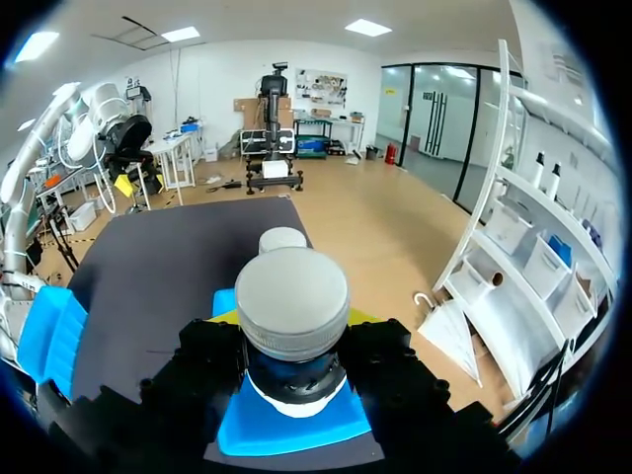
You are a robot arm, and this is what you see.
depth of point x=344, y=257 (m): 1.6
depth of point x=244, y=391 (m): 0.2
depth of point x=450, y=347 (m): 0.9
depth of point x=349, y=123 (m): 3.8
depth of point x=215, y=276 (m): 0.4
depth of point x=375, y=135 (m): 4.3
depth to point x=284, y=59 (m): 2.9
direct distance point x=284, y=59–point x=344, y=257 (m): 3.7
